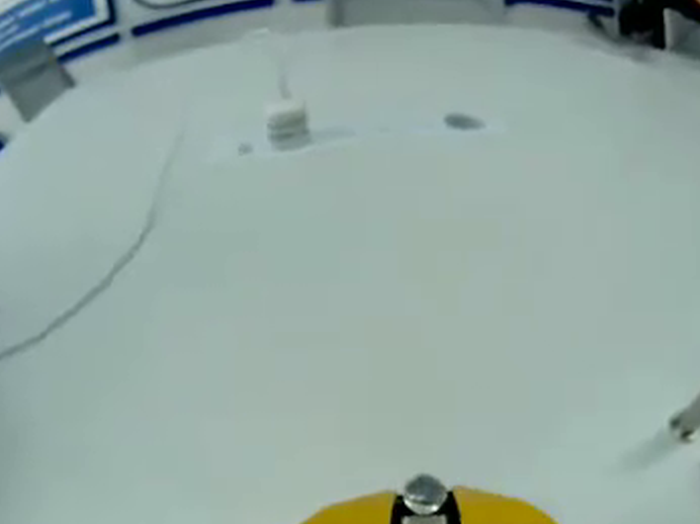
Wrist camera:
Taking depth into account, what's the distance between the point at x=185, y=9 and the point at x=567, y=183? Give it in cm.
196.4 cm
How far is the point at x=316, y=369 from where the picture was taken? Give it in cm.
19.8 cm
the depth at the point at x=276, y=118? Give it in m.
0.343 m
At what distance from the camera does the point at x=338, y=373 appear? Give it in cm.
19.5 cm
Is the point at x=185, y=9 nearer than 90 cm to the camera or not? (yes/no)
No
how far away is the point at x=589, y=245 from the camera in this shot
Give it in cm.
25.0 cm
